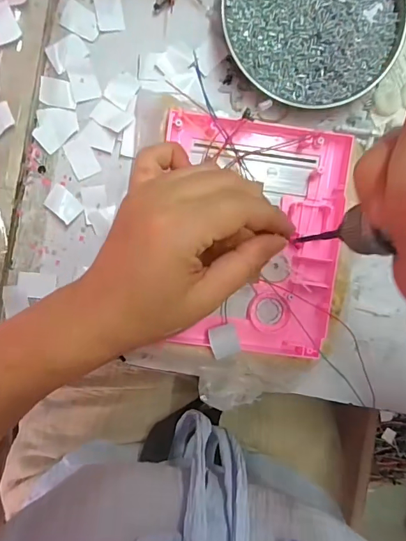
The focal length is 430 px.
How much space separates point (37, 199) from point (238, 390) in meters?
0.22

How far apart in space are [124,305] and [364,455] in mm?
553

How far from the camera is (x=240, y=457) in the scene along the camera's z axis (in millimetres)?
312

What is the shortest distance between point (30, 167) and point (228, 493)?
0.912 feet

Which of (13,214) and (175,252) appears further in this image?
(13,214)

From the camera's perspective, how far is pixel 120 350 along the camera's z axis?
0.24m

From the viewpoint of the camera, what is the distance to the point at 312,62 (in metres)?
0.34

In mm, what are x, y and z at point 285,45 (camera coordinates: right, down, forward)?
(63, -172, 335)

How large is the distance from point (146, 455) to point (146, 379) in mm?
70

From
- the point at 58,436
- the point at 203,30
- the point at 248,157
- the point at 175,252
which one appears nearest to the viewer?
the point at 175,252

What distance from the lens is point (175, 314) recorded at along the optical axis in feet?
0.73

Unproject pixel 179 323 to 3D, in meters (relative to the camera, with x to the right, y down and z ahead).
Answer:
(-0.013, 0.029, 0.229)

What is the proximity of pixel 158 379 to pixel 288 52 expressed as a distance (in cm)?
30.5

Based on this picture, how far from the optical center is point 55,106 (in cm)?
33.0

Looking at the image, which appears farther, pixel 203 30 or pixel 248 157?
pixel 203 30

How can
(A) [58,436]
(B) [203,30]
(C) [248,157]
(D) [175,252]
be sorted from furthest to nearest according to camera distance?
(A) [58,436] > (B) [203,30] > (C) [248,157] > (D) [175,252]

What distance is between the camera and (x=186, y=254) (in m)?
0.21

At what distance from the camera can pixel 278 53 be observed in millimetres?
336

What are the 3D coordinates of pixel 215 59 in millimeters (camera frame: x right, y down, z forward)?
(9, -166, 340)

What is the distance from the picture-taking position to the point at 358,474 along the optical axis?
0.63 m

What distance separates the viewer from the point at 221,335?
30.5 cm

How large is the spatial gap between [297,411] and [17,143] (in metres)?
0.36

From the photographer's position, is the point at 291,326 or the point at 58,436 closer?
the point at 291,326
